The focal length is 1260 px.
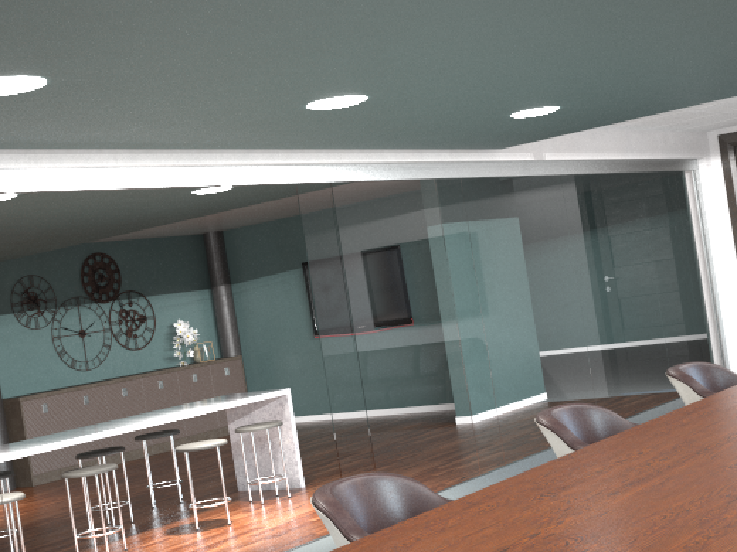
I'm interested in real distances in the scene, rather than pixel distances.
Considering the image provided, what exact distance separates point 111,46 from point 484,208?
4.64m

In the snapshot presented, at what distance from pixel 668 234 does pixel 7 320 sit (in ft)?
20.3

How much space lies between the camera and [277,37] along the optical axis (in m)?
3.66

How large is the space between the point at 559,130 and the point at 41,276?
6.67 meters

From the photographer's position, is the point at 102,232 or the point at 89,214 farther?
the point at 102,232

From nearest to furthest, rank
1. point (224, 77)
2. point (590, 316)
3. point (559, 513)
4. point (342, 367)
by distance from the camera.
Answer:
point (559, 513), point (224, 77), point (342, 367), point (590, 316)

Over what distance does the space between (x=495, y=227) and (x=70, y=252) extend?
6.05 m

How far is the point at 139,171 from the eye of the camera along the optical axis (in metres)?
5.60

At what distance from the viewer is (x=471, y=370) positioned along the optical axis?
7.51 meters

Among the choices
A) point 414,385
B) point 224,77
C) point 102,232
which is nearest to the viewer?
point 224,77

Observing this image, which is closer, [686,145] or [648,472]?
[648,472]

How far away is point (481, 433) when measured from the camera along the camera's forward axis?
7.50 meters

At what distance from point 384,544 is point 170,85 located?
1.98 m

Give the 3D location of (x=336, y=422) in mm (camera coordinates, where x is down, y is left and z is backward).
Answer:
(757, 164, -6481)

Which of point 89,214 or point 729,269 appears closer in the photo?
point 89,214

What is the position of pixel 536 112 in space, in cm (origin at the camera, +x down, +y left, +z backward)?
(-81, -83, -621)

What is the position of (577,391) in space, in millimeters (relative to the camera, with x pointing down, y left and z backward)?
(784, -1420, -8503)

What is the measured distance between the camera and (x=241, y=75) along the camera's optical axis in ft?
13.7

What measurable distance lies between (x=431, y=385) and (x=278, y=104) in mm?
2751

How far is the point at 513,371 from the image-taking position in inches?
311

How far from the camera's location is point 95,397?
12156 mm

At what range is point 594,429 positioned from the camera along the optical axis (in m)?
4.43

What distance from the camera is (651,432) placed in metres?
3.81
